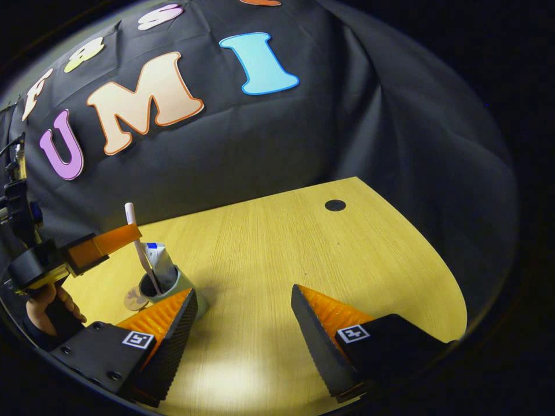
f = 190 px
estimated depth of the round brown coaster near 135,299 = 27.1 centimetres
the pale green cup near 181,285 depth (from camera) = 21.6 centimetres
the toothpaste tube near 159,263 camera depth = 20.6 centimetres
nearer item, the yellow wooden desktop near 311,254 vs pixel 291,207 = The yellow wooden desktop near 311,254
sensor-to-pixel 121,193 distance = 48.3 centimetres
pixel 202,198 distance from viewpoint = 57.3 centimetres
